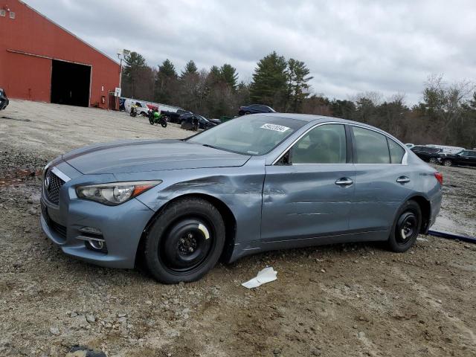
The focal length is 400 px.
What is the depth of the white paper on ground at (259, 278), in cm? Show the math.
Edges: (241, 285), (276, 271)
Physical size ≈ 36.0 cm
Size in the image = sqrt((276 - 241)^2 + (285 - 271)^2) = 38 px
Distance from the camera = focal length * physical size / size in the image = 400 * 36.0 / 38 = 378.9 cm
